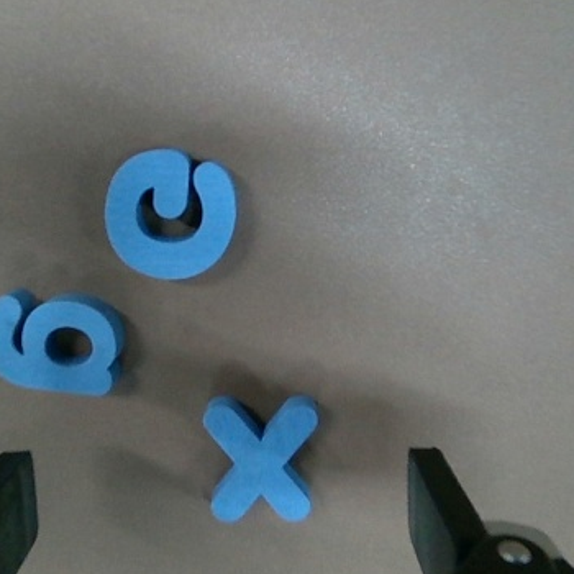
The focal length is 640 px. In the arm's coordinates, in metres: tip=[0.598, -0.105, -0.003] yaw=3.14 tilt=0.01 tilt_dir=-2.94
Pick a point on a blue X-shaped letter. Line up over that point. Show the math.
Blue X-shaped letter: pixel (258, 451)
Spot straight below the gripper: (222, 459)
Offset right in the image ≈ 0.010 m
Offset up in the image ≈ 0.004 m
Image right, in the arm's axes = (cos(yaw), sin(yaw)) = (cos(3.14), sin(3.14)) = (-1.000, 0.002)
Image up, in the arm's axes = (-sin(yaw), cos(yaw)) = (-0.002, -1.000)
Move = offset right × image right + offset up × image up = 0.010 × (-1.000, 0.002) + 0.004 × (-0.002, -1.000) = (-0.010, -0.004) m
Goal = tip + move = (0.598, -0.105) + (-0.010, -0.004) = (0.588, -0.109) m
Length of the move = √((-0.010)² + (-0.004)²) = 0.011 m
Lined up to begin with (within 0.02 m)? 0.011 < 0.02, so yes
